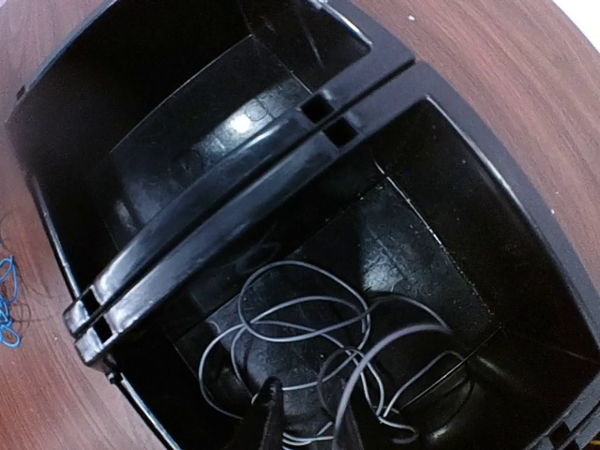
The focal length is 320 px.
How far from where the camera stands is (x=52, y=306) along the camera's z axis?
0.17 meters

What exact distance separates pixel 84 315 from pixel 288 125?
0.09 m

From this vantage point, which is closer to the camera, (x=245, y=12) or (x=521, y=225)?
(x=521, y=225)

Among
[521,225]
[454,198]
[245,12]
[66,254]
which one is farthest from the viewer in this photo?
[245,12]

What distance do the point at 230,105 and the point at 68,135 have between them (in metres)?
0.10

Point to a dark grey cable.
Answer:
(317, 332)

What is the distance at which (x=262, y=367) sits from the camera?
0.492 feet

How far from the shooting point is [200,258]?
7.8 centimetres

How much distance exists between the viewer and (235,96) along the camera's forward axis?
0.552 feet

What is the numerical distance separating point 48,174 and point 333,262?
170mm

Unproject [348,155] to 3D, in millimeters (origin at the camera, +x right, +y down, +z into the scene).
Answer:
(11, -17, 78)

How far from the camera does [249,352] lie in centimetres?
15.2

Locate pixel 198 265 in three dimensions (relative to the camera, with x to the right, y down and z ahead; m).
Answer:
(-0.027, 0.011, 0.078)

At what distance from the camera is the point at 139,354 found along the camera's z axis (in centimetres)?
11.2

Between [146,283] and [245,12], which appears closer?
[146,283]

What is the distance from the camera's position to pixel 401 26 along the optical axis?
0.538 feet

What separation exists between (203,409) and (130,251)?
105 millimetres

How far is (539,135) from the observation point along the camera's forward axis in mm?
146
